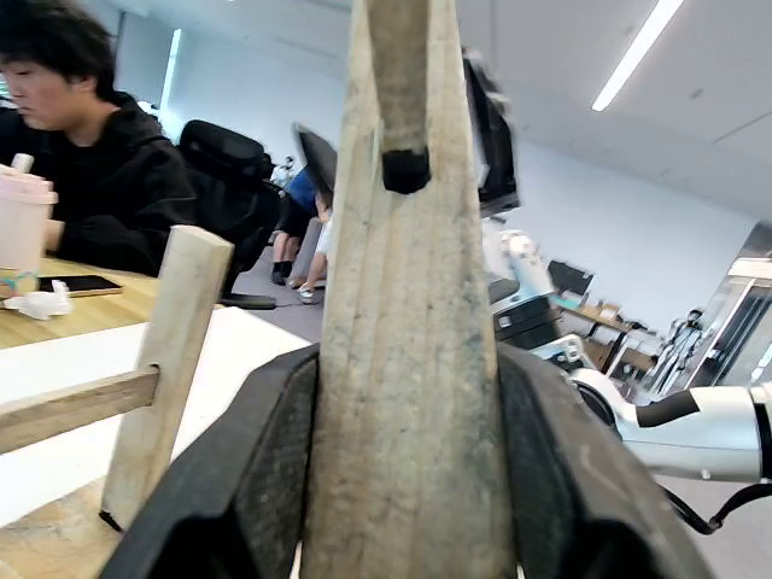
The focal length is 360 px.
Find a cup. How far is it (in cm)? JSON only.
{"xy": [28, 198], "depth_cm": 50.3}
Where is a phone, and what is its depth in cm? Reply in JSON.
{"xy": [81, 286], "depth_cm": 62.4}
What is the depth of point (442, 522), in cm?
7.4
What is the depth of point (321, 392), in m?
0.084
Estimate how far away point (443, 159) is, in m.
0.098
